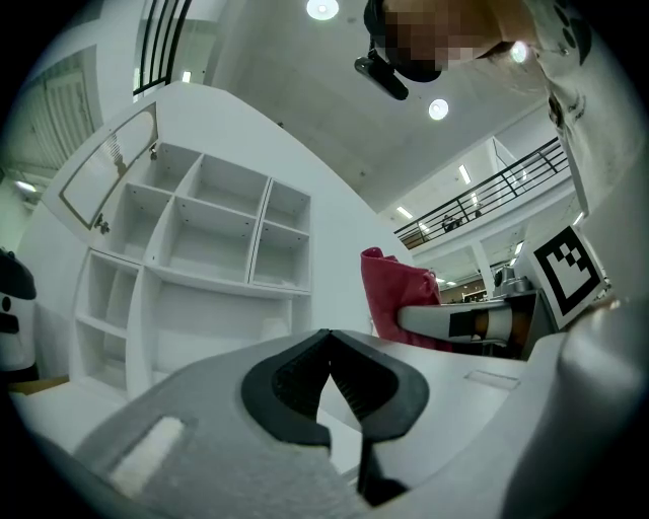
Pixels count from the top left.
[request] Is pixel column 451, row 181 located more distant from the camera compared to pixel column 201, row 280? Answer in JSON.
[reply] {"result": true}
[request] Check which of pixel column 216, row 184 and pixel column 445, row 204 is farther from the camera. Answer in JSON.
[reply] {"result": "pixel column 445, row 204"}
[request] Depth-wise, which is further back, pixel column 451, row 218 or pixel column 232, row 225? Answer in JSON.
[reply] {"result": "pixel column 451, row 218"}
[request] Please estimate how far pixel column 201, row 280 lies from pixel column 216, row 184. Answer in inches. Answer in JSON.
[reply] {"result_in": 25.6}
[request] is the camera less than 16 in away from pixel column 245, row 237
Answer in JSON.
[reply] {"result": false}
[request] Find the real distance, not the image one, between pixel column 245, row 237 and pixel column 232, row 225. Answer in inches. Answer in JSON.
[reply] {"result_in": 4.6}
